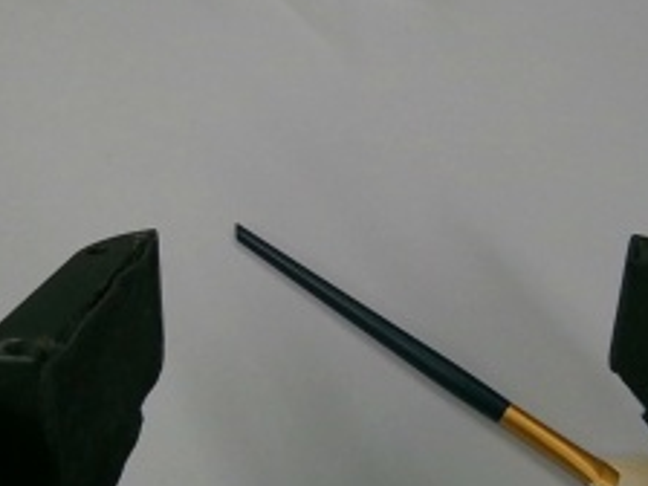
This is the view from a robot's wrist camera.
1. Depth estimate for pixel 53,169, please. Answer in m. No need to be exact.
0.24 meters.
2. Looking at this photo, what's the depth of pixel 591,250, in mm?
224 millimeters.
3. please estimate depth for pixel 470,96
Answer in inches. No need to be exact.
10 inches.
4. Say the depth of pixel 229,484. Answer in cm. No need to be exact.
18 centimeters.
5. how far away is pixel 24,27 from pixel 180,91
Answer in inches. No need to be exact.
3 inches.
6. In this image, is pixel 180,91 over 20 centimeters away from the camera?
Yes.
